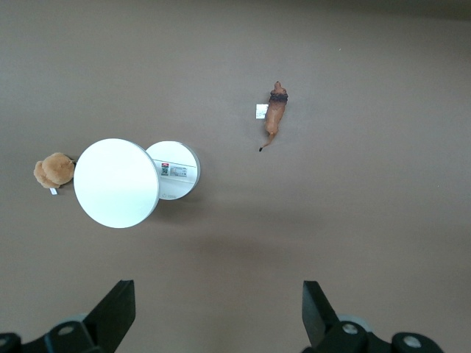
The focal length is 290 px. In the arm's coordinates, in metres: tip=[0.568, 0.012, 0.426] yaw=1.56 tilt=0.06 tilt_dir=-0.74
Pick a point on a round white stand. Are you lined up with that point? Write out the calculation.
Round white stand: at (177, 163)
Spot straight below the gripper: (241, 181)
Gap right in the picture ≈ -0.125 m
Gap up in the picture ≈ 0.043 m
Picture right, in the arm's axes = (cos(yaw), sin(yaw)) = (cos(1.56), sin(1.56)) = (0.011, 1.000)
Picture up, in the arm's axes = (-sin(yaw), cos(yaw)) = (-1.000, 0.011)
Move = gap right · picture right + gap up · picture up = -0.125 · (0.011, 1.000) + 0.043 · (-1.000, 0.011) = (-0.044, -0.125) m
New position = tip + move = (0.568, 0.012) + (-0.044, -0.125) = (0.524, -0.113) m
Distance to move = √((-0.044)² + (-0.125)²) = 0.133 m
Lined up (within 0.02 m)? 0.133 ≥ 0.02, so no
